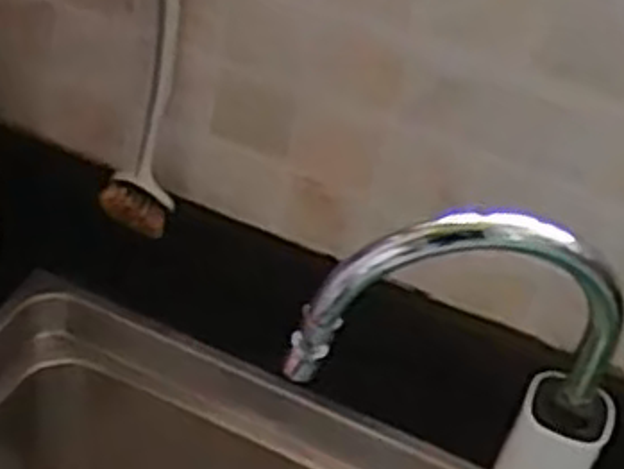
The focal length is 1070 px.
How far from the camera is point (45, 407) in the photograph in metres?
1.001

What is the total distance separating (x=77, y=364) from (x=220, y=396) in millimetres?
136

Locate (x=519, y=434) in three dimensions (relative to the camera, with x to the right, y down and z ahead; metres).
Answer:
(0.148, 0.143, 0.789)

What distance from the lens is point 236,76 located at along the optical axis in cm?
83.9

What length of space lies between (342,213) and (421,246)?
222mm

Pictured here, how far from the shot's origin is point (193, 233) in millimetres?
935

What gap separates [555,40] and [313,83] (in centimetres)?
17.6

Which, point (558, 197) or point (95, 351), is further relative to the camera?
point (95, 351)

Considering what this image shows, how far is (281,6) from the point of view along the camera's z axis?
2.529ft

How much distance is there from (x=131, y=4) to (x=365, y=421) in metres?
0.400

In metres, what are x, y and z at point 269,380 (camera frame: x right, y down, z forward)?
(-0.038, 0.128, 0.944)

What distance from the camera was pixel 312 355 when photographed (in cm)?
68.0

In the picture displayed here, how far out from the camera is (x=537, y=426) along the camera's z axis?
30.35 inches

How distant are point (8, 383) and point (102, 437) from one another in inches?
5.12

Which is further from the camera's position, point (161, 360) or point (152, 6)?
point (161, 360)

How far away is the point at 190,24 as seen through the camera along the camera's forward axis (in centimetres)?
81.9

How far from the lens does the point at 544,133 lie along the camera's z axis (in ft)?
2.550

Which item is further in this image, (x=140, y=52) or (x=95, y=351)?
(x=95, y=351)

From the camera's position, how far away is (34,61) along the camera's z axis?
88.9cm

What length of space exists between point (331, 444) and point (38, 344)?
0.279 metres

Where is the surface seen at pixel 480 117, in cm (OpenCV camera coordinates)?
(11.9, -8.4, 78.3)
